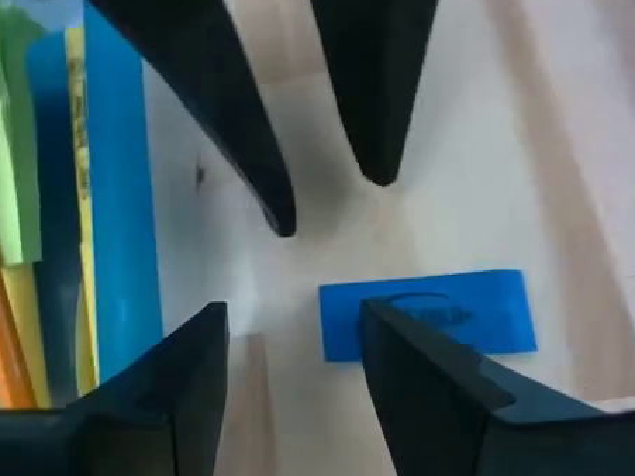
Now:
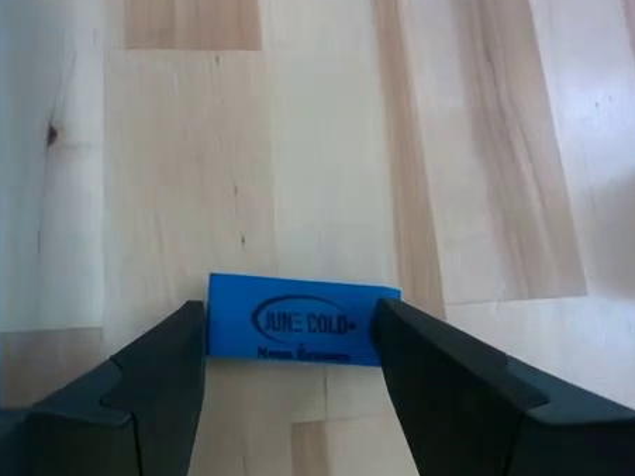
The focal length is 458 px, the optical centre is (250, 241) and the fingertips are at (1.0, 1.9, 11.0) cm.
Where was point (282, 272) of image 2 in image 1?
[425, 270]
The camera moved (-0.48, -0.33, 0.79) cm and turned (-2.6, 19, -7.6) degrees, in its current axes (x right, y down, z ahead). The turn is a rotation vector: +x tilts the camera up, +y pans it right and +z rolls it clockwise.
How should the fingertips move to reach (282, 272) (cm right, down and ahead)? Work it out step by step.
Match in image 1: (425, 270)
Lens distortion: small, but the parallax is too slight for a reliable depth
Estimated depth ≈ 11.4 cm
Right of the camera = (x − centre x) × depth ÷ focal length = (282 − 250) × 11.4 ÷ 458 = 0.8 cm
Down from the camera = (y − centre y) × depth ÷ focal length = (272 − 241) × 11.4 ÷ 458 = 0.8 cm
From the fingertips = (right, down, depth) − fingertips = (0.8, 0.8, 11.4) − (1.0, 1.9, 11.0) = (-0.2, -1.1, 0.4) cm
Between the fingers? maybe
